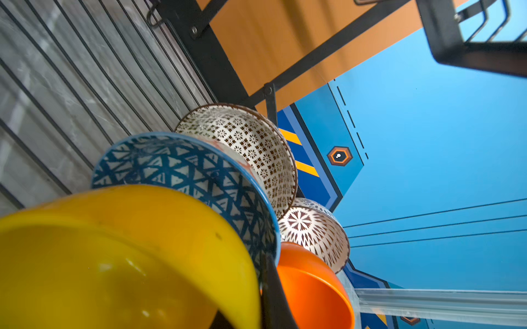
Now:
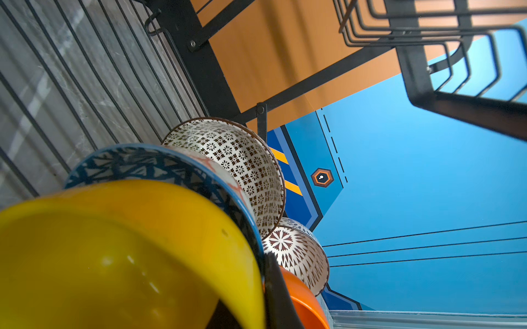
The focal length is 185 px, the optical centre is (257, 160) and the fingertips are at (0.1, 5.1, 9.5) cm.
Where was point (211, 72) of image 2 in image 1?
[215, 57]
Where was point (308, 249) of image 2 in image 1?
[327, 228]
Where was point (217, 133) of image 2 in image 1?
[226, 120]
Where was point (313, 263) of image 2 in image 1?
[333, 241]
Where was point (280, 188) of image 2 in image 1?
[292, 168]
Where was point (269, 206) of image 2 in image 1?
[283, 187]
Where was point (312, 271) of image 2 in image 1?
[333, 248]
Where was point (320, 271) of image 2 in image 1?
[341, 248]
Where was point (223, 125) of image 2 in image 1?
[229, 110]
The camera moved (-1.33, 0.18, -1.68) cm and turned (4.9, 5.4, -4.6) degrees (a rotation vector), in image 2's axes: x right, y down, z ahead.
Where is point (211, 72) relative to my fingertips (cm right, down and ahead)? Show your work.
Same point in image 1: (215, 57)
Lens distortion: small, but non-square pixels can throw off triangulation
Depth by eye ≈ 27.2 cm
Right of the camera ≈ -6.8 cm
Down from the camera ≈ -12.1 cm
From the fingertips = (right, down, depth) − fingertips = (-6.8, -12.1, 27.2) − (0.1, 5.1, 9.5) = (-6.9, -17.2, 17.7) cm
Between the fingers? no
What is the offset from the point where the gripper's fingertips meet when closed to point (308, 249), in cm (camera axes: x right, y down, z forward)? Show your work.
Same point in image 1: (327, 228)
Lens distortion: small
Without the rotation = (327, 228) rotated by (-4.9, -5.4, 4.6) degrees = (304, 249)
Parallax in x = 304 − 308 = -4 px, too small to triangulate
Depth by eye ≈ 26.7 cm
Right of the camera ≈ 7.4 cm
Down from the camera ≈ 12.0 cm
From the fingertips = (right, down, depth) − fingertips = (7.4, 12.0, 26.7) − (0.1, 5.1, 9.5) = (7.3, 6.9, 17.2) cm
Between the fingers? no
